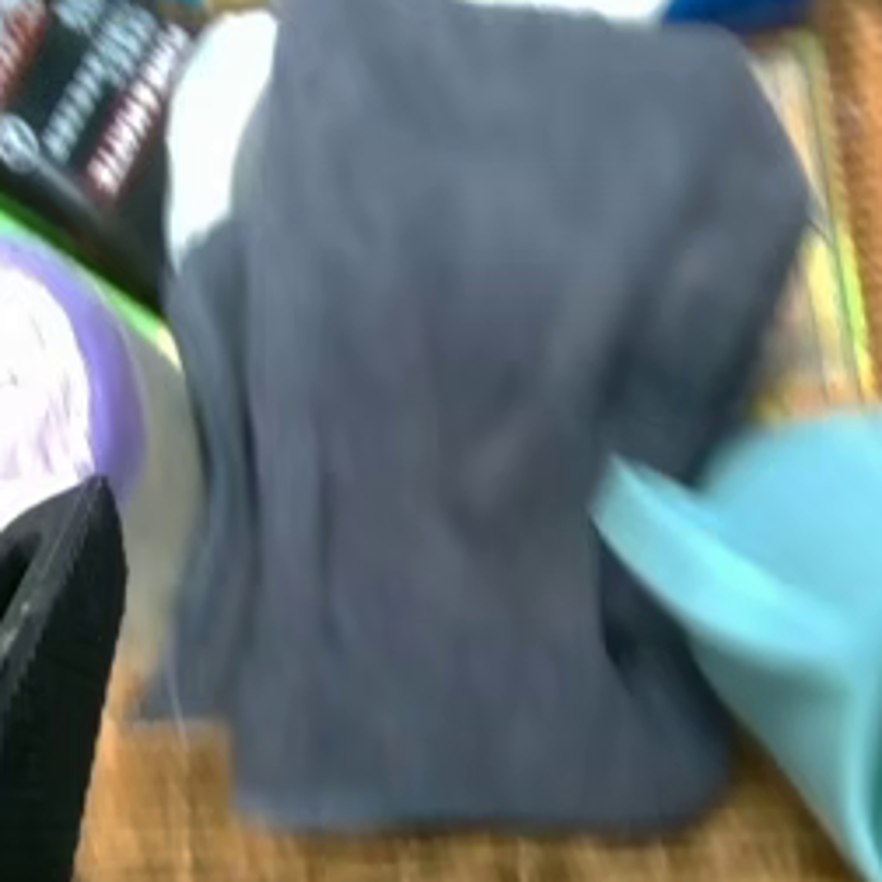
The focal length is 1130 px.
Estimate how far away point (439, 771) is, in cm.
23.4
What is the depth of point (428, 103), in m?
0.210
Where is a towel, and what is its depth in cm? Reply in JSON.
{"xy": [456, 439], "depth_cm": 21.5}
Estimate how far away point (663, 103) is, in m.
0.208
